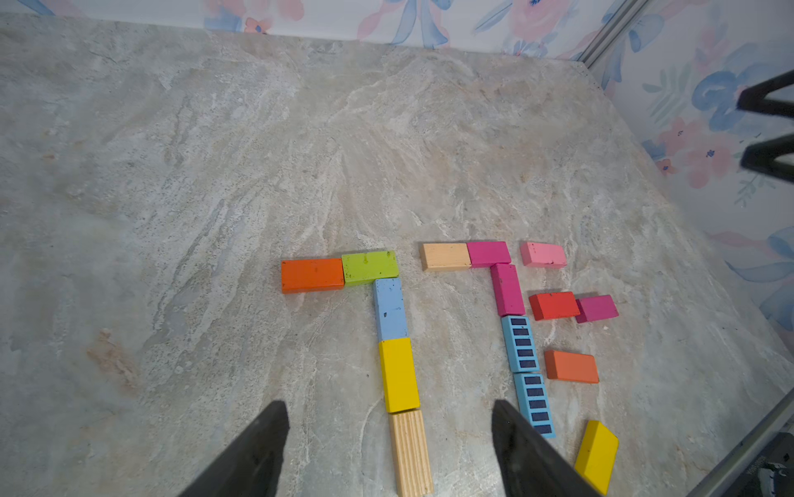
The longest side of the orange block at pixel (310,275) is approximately 6.0 centimeters.
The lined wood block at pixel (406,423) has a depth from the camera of 25.3 centimeters.
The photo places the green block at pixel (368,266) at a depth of 30.1 centimeters.
